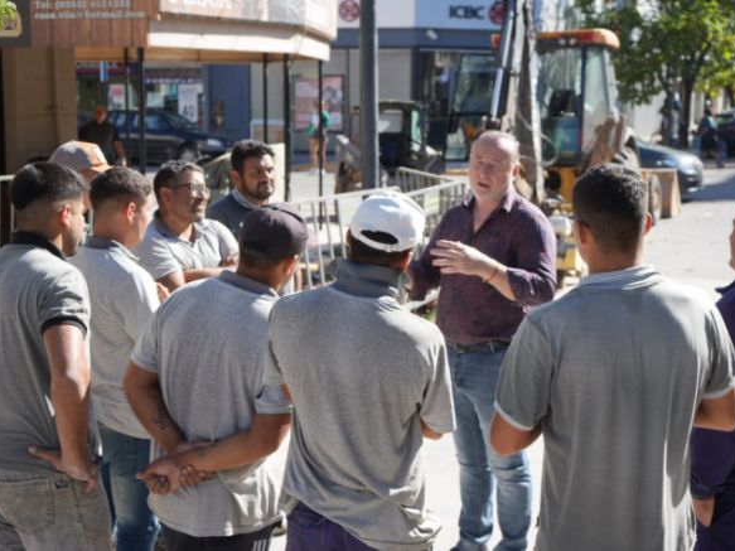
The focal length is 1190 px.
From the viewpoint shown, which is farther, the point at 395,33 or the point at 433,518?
the point at 395,33

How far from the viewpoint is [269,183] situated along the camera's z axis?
5.87 meters

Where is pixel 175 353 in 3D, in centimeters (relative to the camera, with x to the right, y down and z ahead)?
(-57, 23, 356)

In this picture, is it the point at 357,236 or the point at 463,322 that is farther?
the point at 463,322

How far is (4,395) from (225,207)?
241 cm

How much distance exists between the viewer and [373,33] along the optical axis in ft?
32.1

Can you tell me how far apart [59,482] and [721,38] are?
33216mm

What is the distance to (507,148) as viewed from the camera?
16.7 feet

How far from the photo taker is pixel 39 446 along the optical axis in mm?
3672

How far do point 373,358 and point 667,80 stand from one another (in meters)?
36.1

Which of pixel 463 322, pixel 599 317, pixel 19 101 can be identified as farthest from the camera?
pixel 19 101

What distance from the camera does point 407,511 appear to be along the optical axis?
11.5ft

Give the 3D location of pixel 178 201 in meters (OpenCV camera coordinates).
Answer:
(-0.80, -0.31, 5.03)

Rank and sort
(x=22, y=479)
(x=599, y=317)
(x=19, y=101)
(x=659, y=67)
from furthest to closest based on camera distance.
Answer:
1. (x=659, y=67)
2. (x=19, y=101)
3. (x=22, y=479)
4. (x=599, y=317)

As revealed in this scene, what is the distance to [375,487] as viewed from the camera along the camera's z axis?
3437 mm

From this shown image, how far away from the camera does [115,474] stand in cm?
455

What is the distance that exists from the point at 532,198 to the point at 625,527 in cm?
1107

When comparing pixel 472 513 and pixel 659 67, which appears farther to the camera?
pixel 659 67

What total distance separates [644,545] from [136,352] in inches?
63.5

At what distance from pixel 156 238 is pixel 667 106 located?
3705 cm

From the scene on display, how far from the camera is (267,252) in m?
3.55

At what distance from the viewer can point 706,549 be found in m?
3.87

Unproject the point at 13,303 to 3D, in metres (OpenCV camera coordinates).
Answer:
(-1.06, 0.08, 3.61)
